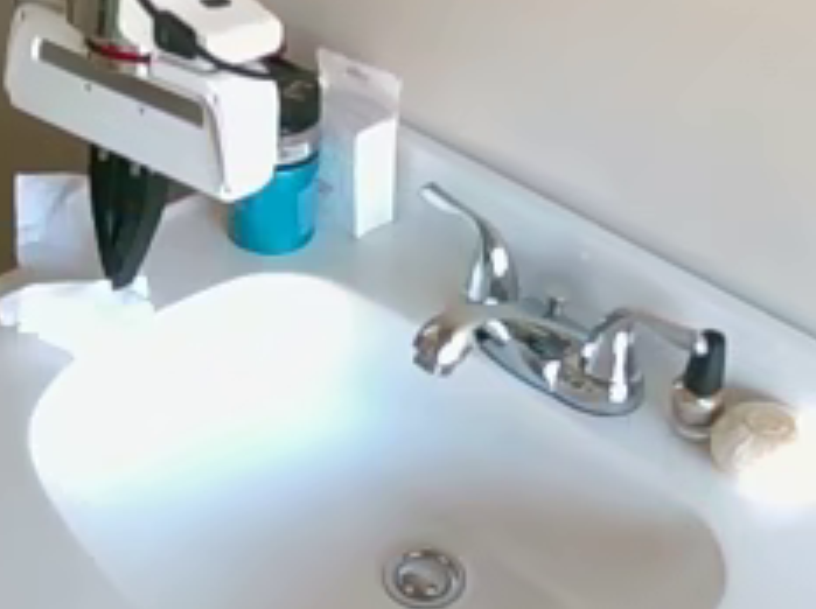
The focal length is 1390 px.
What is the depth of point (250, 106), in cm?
78.4
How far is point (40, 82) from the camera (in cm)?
86.7
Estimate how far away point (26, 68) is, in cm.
87.2
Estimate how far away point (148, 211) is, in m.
0.867
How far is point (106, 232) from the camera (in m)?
0.880
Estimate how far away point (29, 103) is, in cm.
87.9
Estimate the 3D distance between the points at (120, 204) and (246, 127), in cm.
12.4
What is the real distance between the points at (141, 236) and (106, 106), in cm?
8.8
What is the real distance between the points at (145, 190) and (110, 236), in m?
0.046
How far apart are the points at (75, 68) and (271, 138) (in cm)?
13.9
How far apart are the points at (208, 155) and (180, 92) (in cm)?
4.0
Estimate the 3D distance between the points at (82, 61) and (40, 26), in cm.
3.8
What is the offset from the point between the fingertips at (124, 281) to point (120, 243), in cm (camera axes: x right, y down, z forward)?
0.2, -2.4, -2.5
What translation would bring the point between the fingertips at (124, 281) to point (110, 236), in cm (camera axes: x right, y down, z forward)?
-0.5, -2.9, -2.1
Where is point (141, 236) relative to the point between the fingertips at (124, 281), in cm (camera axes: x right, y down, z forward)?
1.5, -2.9, -2.4
